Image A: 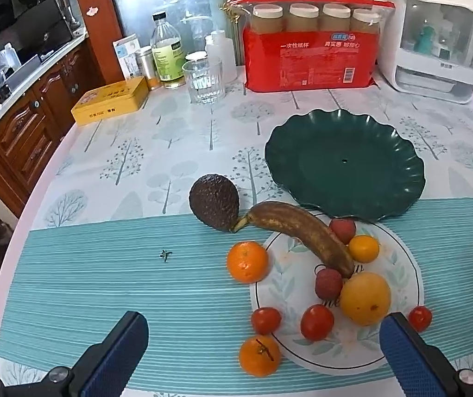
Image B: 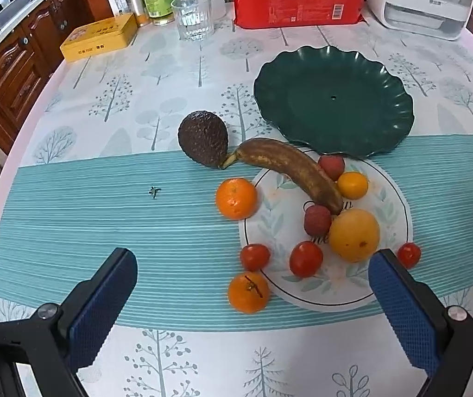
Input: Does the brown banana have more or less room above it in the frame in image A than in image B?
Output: more
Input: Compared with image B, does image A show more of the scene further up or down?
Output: up
